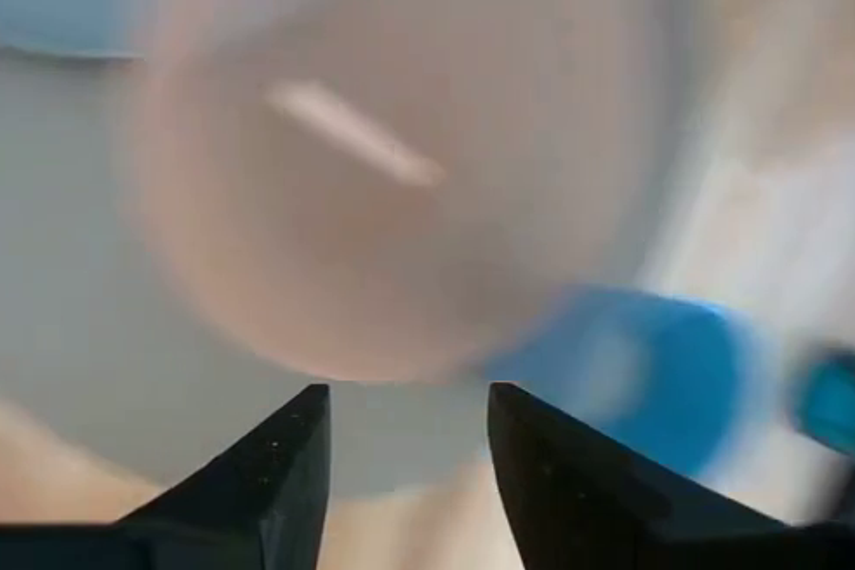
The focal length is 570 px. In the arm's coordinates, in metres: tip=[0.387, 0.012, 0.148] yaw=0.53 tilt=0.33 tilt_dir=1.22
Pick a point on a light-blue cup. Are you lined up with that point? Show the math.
Light-blue cup: pixel (44, 23)
Spot straight below the gripper: (299, 300)
Gap right in the picture: about -0.094 m
Gap up in the picture: about 0.107 m
Picture right, in the arm's axes = (cos(yaw), sin(yaw)) = (cos(0.53), sin(0.53)) = (0.863, 0.506)
Picture up, in the arm's axes = (-sin(yaw), cos(yaw)) = (-0.506, 0.863)
Move = gap right * picture right + gap up * picture up = -0.094 * (0.863, 0.506) + 0.107 * (-0.506, 0.863) = (-0.135, 0.045) m
New position = tip + move = (0.387, 0.012) + (-0.135, 0.045) = (0.252, 0.057) m
Length of the move = sqrt((-0.135)^2 + 0.045^2) = 0.142 m
Lined up (within 0.02 m)? 0.142 >= 0.02, so no
